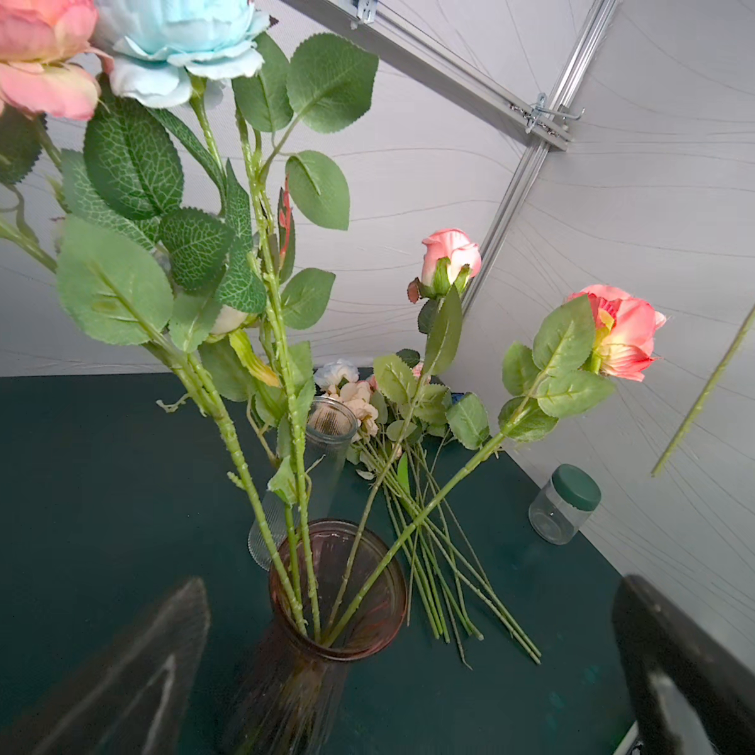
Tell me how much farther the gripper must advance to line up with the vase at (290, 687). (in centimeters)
10.9 cm.
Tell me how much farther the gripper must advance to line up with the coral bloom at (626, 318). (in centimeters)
22.7 cm.
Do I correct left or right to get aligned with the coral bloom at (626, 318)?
Right.
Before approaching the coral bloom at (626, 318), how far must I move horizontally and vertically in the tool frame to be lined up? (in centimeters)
15.9 cm right; 2.1 cm down.
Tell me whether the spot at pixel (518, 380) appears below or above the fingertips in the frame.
Above.
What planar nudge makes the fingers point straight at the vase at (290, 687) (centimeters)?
8.3 cm left; 23.8 cm down.
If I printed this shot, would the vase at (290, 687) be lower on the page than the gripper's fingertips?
Yes.
